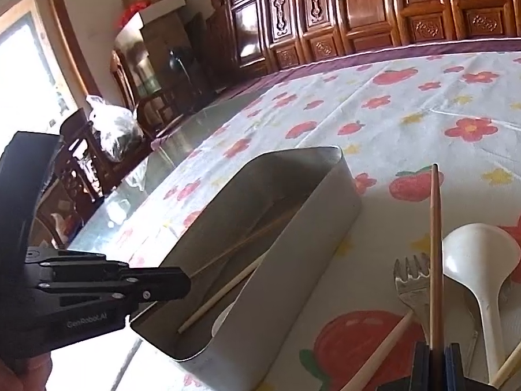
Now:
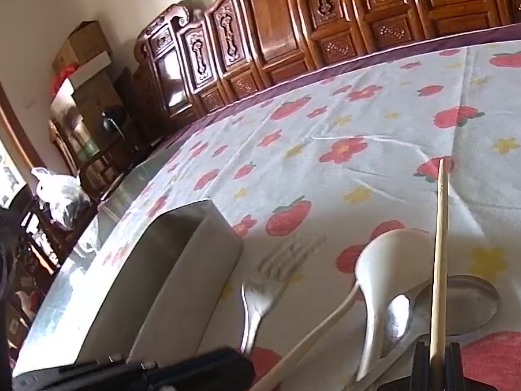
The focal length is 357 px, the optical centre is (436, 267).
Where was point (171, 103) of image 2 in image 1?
[243, 53]
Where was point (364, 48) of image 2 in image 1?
[454, 33]
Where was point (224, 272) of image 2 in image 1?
[343, 226]
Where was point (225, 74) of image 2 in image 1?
[305, 34]
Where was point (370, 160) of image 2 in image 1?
[504, 145]
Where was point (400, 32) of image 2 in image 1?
[492, 24]
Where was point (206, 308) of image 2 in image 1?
[320, 262]
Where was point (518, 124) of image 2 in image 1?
out of view
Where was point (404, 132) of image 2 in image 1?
out of view
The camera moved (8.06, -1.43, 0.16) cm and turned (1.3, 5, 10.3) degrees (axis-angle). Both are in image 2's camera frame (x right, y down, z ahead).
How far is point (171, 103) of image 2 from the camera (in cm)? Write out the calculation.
In image 1: (243, 53)
Lens distortion: too large to triangulate
Estimated depth ≈ 132.1 cm
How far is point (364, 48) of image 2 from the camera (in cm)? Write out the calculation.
In image 1: (454, 33)
Lens distortion: too large to triangulate
Estimated depth ≈ 109.5 cm
